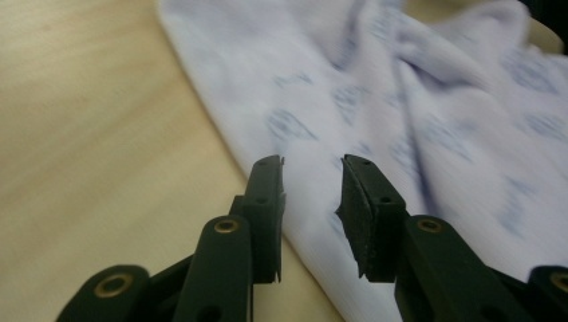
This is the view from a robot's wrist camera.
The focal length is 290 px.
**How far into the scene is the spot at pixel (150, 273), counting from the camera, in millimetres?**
approx. 112 millimetres

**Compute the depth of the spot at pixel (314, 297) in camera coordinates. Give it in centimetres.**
approx. 11.4 centimetres

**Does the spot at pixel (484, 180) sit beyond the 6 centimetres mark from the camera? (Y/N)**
Y

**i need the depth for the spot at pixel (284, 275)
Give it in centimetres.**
approx. 12.3 centimetres

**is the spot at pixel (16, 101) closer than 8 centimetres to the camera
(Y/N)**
N

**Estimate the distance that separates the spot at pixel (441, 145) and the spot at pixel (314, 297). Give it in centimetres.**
approx. 10.2 centimetres

